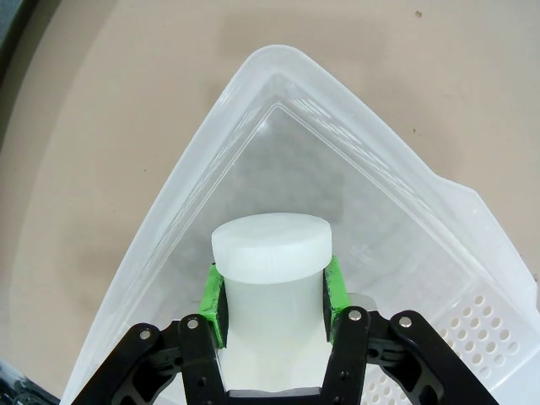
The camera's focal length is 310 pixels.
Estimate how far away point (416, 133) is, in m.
0.14
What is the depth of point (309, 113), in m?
0.14
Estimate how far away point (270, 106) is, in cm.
13.8
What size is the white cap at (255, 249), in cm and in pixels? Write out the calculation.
Real size ~ 4.8 cm
Edge pixels: (213, 253), (331, 243)
Size in pixels = sqrt((331 - 213)**2 + (253 - 243)**2) = 118 px
